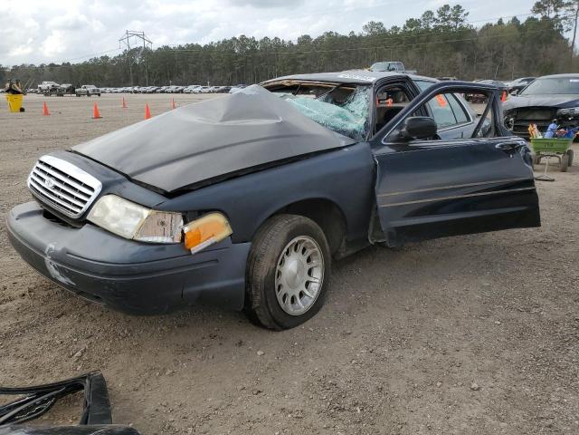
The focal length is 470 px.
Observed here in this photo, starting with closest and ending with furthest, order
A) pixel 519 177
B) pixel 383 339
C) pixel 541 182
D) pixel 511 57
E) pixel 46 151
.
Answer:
pixel 383 339, pixel 519 177, pixel 541 182, pixel 46 151, pixel 511 57

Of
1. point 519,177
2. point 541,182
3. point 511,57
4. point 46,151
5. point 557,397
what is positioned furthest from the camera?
point 511,57

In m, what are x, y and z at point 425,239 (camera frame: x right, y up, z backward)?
(1.05, -0.17, -3.62)

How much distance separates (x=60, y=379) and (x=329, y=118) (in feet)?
8.26

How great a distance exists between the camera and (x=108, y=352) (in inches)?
108

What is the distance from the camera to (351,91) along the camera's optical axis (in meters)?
3.87

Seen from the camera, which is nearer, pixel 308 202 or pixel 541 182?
pixel 308 202

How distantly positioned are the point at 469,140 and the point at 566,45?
8453 centimetres

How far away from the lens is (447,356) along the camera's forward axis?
280cm

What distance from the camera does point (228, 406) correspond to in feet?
7.77

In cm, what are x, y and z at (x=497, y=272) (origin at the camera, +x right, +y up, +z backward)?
(178, -47, -404)

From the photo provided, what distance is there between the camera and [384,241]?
11.8 ft

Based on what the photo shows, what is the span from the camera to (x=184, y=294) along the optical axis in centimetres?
243

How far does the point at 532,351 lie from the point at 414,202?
48.7 inches

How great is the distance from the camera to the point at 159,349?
2.81 m

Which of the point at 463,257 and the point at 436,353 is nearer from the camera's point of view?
the point at 436,353

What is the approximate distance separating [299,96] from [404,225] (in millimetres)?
1463

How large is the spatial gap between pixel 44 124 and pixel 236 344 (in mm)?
16086

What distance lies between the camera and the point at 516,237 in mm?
4898

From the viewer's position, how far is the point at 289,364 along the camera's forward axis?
8.86 feet

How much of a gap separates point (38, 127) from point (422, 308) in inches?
603

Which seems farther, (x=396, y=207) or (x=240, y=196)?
(x=396, y=207)

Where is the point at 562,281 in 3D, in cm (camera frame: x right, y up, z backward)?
(223, -52, -384)
